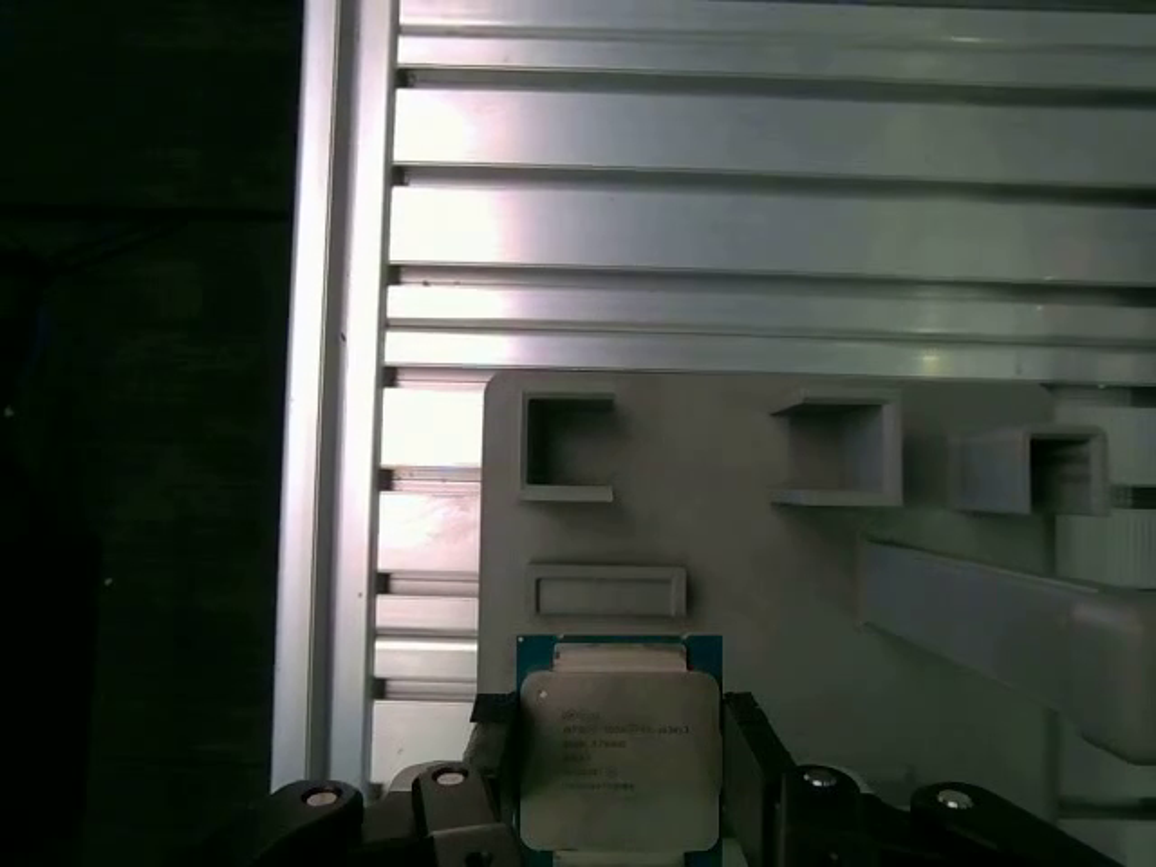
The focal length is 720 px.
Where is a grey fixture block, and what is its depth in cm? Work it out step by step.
Pixel: (1053, 468)
Edge pixels: (1029, 425), (1029, 513)
Apparent span = 513 - 425 = 88 px
Physical span ≈ 2.9 cm
Depth = focal length * physical span / apparent span = 720 * 2.9 / 88 = 23.7 cm
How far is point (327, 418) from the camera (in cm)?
27.8
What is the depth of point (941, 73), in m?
0.284
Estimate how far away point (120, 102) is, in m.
1.136
